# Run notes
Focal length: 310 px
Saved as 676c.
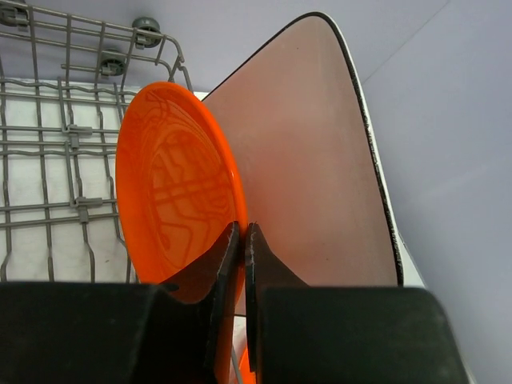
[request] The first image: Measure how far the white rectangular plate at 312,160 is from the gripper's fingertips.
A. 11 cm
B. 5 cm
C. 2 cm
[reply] B
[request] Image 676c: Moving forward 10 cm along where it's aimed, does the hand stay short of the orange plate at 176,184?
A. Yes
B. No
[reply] B
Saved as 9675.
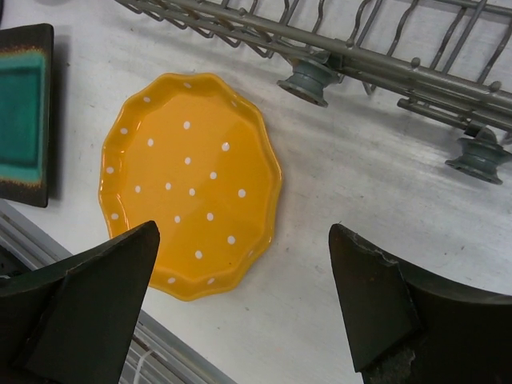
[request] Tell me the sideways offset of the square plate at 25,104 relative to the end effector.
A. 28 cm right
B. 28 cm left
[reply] B
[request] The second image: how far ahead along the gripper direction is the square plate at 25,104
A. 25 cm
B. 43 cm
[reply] A
